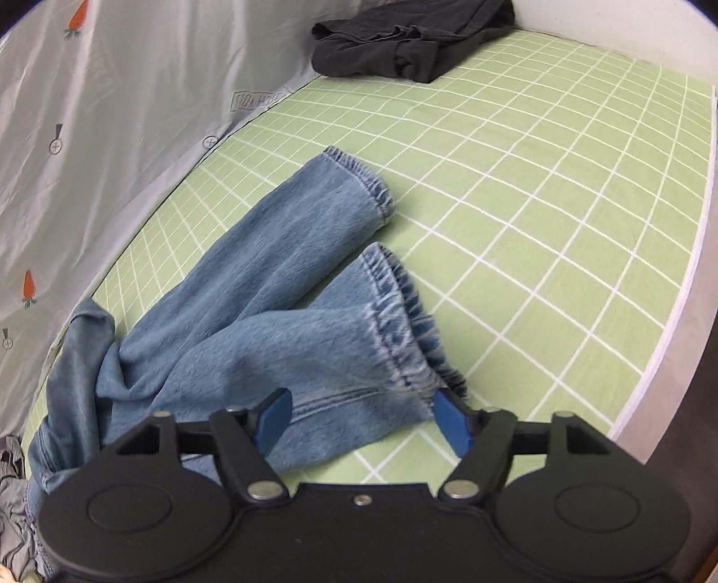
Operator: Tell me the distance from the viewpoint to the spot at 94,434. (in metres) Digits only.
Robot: 0.250
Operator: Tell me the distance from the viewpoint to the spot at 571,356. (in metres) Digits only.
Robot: 0.175
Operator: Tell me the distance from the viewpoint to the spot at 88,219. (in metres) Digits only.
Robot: 0.432
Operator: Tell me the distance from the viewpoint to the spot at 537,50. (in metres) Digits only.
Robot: 0.341
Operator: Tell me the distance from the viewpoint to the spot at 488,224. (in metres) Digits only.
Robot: 0.238
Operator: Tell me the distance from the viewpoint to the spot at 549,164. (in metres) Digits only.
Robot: 0.243
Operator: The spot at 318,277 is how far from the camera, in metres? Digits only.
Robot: 0.253
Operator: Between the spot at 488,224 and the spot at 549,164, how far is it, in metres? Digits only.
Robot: 0.093
